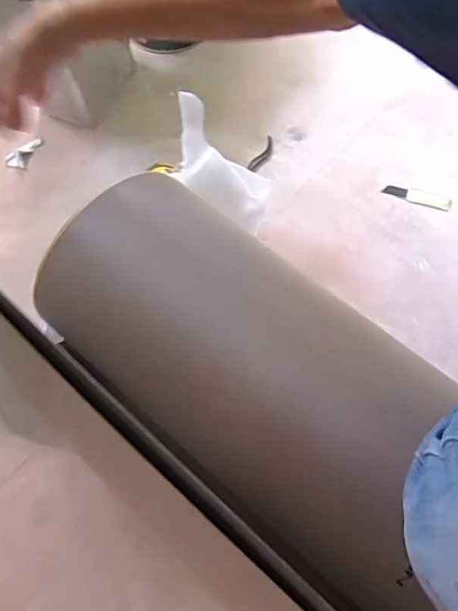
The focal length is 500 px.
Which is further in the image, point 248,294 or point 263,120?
point 263,120

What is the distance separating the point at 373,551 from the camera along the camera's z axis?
402 millimetres

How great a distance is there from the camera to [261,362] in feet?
1.489

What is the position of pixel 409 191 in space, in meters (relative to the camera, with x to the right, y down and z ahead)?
(0.270, -0.173, 0.713)

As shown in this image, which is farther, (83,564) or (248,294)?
(83,564)

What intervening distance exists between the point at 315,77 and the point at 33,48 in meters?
0.500

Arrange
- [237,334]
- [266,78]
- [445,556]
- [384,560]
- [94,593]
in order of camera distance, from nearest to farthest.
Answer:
1. [445,556]
2. [384,560]
3. [237,334]
4. [94,593]
5. [266,78]

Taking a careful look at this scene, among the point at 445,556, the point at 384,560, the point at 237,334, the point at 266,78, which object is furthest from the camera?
the point at 266,78

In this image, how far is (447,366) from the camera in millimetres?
642

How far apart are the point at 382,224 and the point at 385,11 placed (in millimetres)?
448

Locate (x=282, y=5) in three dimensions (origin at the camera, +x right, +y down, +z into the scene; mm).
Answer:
(38, -212, 327)

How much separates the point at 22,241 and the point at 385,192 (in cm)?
53.0

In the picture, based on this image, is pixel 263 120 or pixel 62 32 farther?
pixel 263 120

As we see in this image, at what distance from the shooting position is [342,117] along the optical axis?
764mm

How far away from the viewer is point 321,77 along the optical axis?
2.541 ft

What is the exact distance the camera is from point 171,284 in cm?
47.4

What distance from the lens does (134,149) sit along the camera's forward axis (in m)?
0.762

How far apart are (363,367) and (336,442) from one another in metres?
0.069

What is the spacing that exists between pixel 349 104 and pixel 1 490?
0.725 metres

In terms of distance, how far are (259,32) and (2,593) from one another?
63.4 cm

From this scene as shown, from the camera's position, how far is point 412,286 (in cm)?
67.0

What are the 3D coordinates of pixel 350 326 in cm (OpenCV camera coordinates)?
(11.7, 1.8, 47.8)

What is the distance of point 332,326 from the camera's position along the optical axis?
0.476 meters
